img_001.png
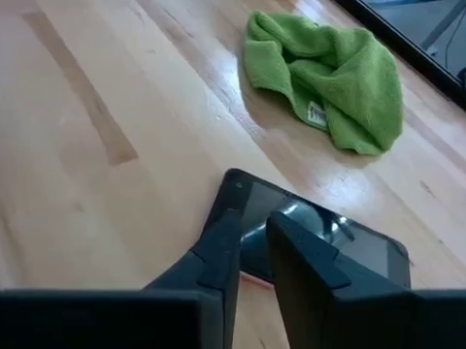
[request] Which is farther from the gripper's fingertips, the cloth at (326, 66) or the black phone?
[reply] the cloth
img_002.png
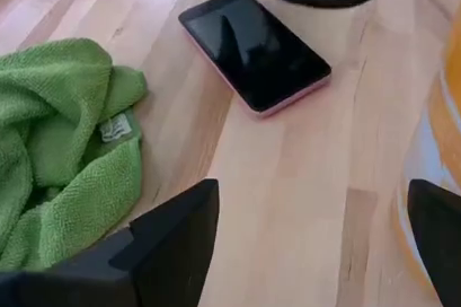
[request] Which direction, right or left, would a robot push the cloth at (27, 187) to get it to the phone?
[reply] right
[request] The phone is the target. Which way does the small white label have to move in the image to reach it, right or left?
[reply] right
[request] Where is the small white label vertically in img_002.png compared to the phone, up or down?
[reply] down
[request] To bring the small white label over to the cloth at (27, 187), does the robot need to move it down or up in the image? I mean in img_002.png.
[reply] down
